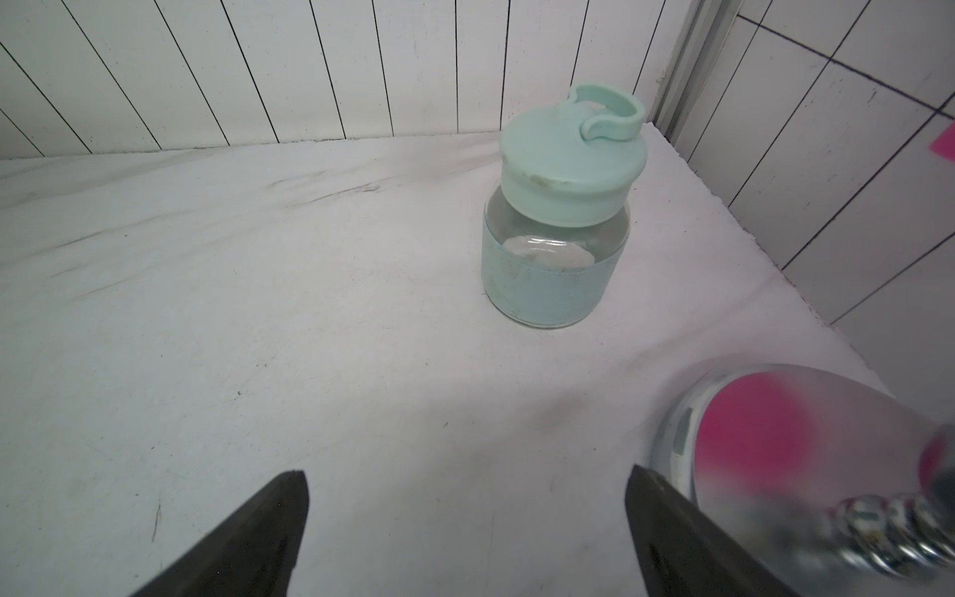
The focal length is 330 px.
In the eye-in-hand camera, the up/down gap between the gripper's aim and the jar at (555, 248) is 0.037 meters up.
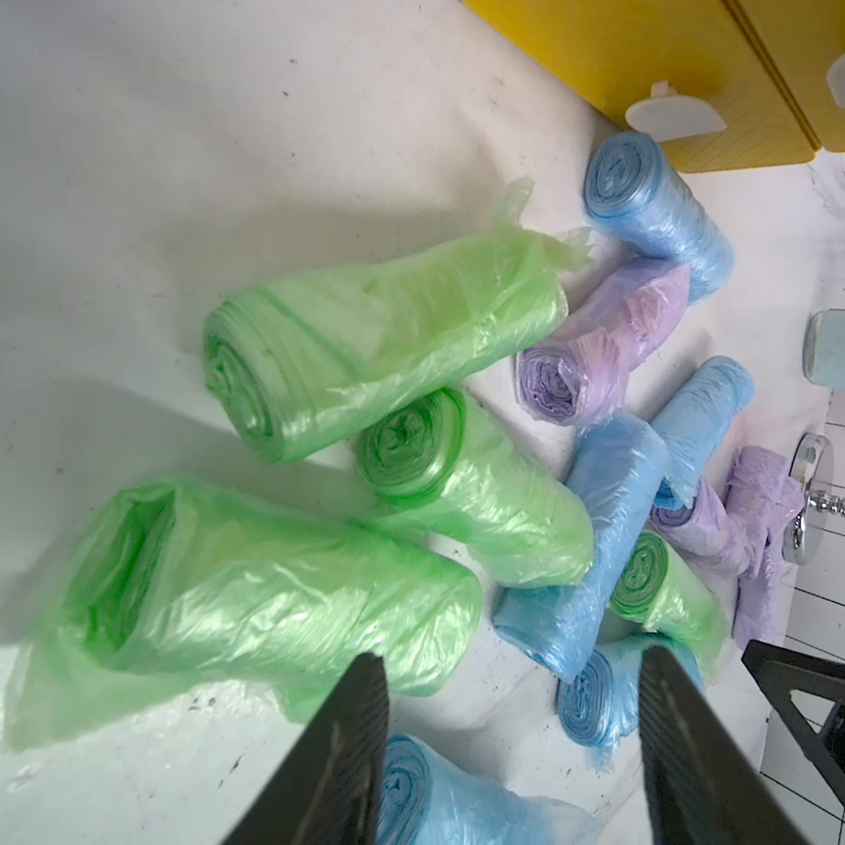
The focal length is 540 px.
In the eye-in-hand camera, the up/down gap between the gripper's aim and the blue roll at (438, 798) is 0.106 meters down.
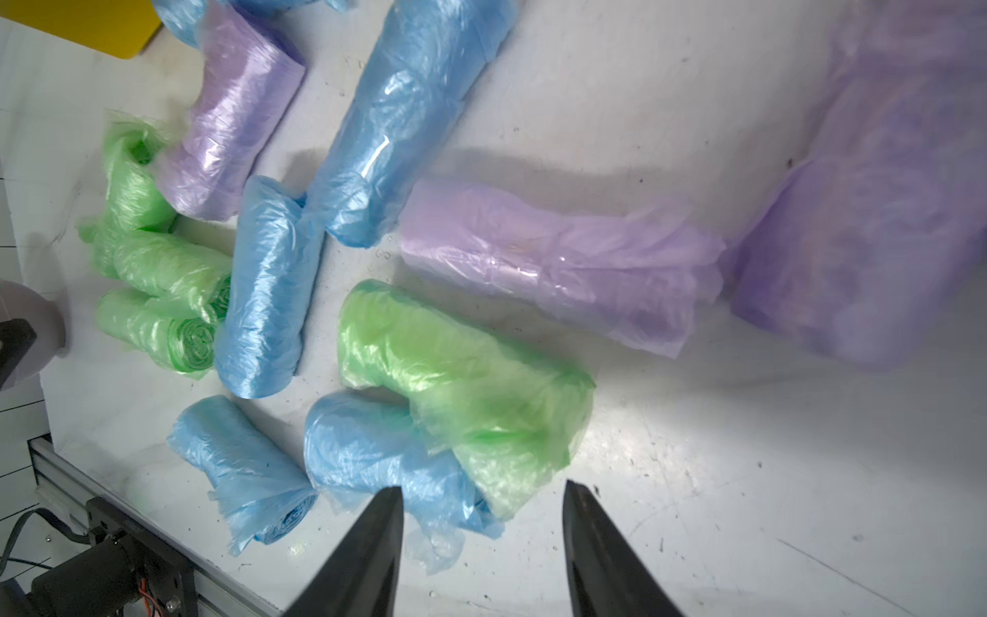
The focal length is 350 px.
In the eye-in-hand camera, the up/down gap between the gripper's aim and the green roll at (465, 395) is 0.009 meters up.
